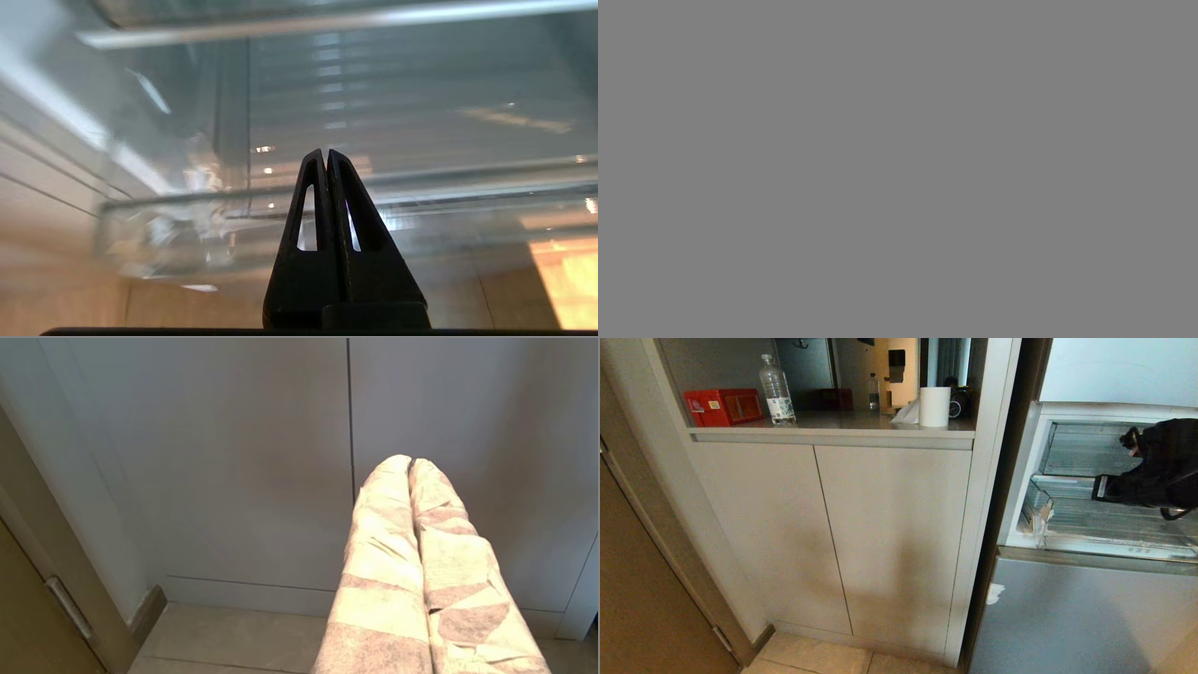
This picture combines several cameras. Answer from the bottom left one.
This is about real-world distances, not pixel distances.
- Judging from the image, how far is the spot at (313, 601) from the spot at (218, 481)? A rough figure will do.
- 391 mm
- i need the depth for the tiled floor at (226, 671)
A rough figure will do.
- 1117 mm
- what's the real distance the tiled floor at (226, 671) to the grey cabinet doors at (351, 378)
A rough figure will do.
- 717 mm
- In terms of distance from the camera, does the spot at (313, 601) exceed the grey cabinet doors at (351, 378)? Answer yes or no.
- yes
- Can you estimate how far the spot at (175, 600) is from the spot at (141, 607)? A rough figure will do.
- 103 mm
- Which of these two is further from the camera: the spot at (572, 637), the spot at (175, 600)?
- the spot at (175, 600)
